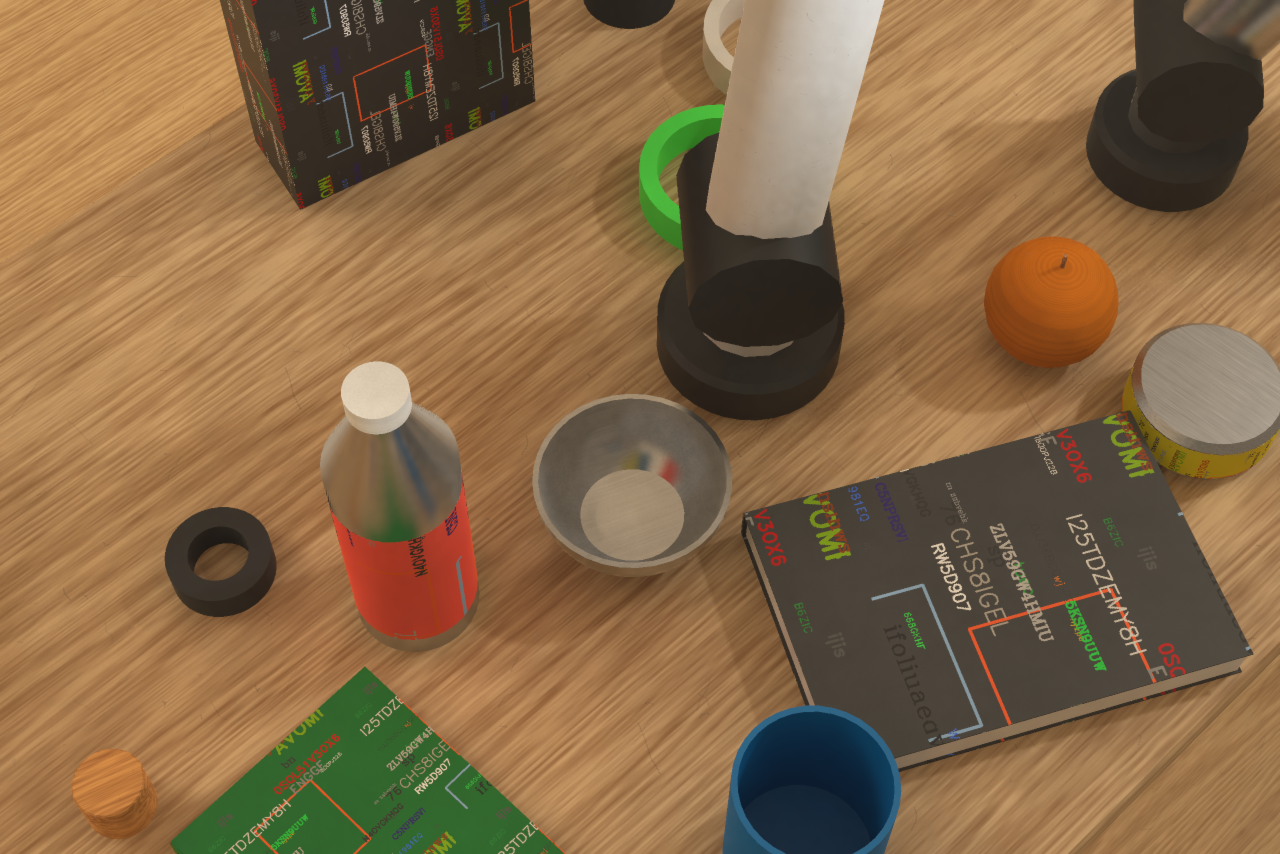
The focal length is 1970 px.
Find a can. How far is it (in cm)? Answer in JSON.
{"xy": [1205, 400], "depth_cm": 106.7}
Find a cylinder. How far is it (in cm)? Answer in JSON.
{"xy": [114, 793], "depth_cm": 95.3}
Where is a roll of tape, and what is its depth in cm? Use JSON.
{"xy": [208, 536], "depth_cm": 104.8}
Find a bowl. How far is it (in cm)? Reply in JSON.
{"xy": [632, 484], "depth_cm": 107.5}
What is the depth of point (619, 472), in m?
1.08
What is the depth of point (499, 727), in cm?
100.6
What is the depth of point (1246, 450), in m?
1.06
